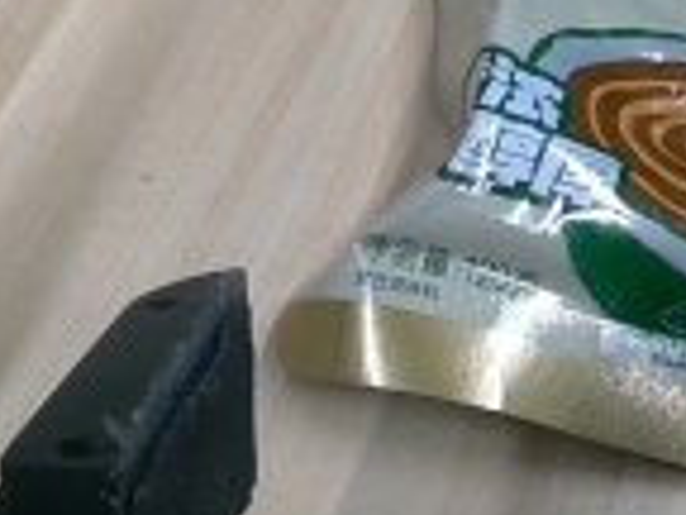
Let me know the depth of point (169, 197).

0.156 m.

What's the range from the camera to point (569, 474)?

0.137 m.

How far from the camera would you say point (378, 388) is?

0.142 m.

What's the depth of point (474, 345) in this frame?

0.131 m.

Please determine whether point (526, 121) is closer to the camera than point (421, 92).

Yes.

How far off is point (54, 221) from whoever took this picture?

0.153 m.

